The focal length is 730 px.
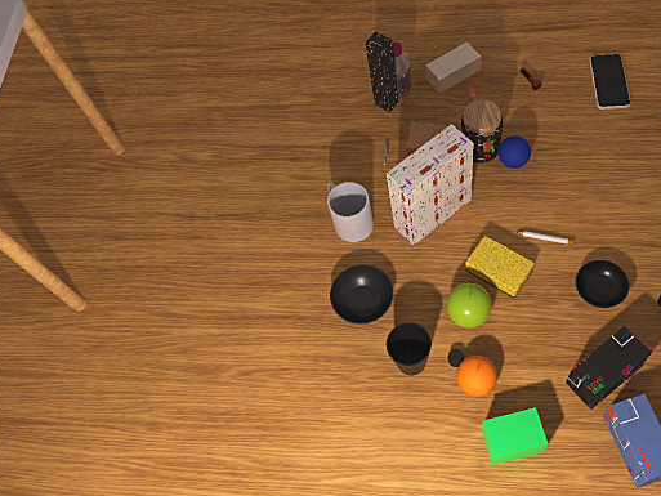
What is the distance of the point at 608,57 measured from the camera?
159.2cm

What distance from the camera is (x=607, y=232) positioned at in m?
1.415

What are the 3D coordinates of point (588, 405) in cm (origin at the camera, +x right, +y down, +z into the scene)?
(45.2, 27.6, 126.7)

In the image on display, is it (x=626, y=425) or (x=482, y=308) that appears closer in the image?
(x=626, y=425)

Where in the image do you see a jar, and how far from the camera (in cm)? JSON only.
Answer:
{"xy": [483, 129], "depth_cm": 142.5}

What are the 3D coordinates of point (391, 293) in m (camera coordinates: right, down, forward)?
(0.116, 0.086, 1.394)

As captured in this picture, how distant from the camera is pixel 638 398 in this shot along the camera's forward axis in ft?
3.912

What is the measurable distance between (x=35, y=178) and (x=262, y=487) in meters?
0.885

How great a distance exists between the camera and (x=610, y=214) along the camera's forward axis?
1.432m

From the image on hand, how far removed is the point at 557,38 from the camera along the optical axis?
5.406 ft

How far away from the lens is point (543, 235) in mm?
1422

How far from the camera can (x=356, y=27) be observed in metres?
1.749

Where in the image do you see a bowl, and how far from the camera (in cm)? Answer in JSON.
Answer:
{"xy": [361, 294], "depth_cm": 143.1}

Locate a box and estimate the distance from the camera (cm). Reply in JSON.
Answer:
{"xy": [452, 67], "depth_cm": 159.5}

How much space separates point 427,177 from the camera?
129.3 cm

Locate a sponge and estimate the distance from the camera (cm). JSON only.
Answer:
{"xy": [499, 266], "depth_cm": 138.0}

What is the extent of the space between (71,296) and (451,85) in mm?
920

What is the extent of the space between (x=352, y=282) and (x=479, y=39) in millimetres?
674

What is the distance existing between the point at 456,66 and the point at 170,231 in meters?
0.715
